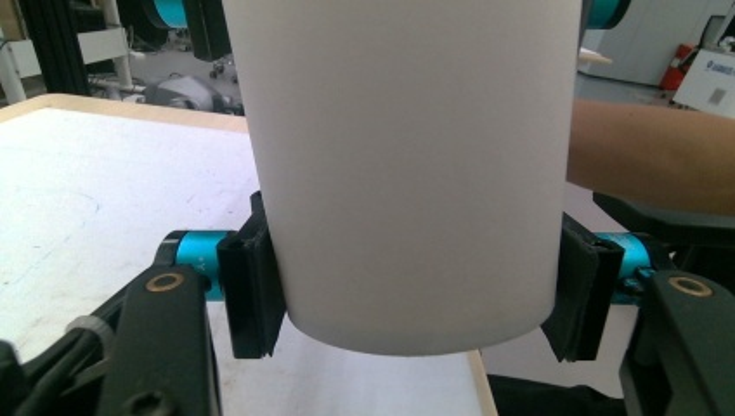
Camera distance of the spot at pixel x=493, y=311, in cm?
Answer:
6.8 centimetres
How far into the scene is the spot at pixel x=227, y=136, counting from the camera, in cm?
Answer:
49.7 centimetres
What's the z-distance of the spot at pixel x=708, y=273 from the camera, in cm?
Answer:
38.8 centimetres
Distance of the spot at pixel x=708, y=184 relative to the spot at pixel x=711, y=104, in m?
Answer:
4.976 metres
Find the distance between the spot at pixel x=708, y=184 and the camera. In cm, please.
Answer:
29.0 centimetres
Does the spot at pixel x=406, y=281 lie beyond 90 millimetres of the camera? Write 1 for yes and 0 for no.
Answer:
0
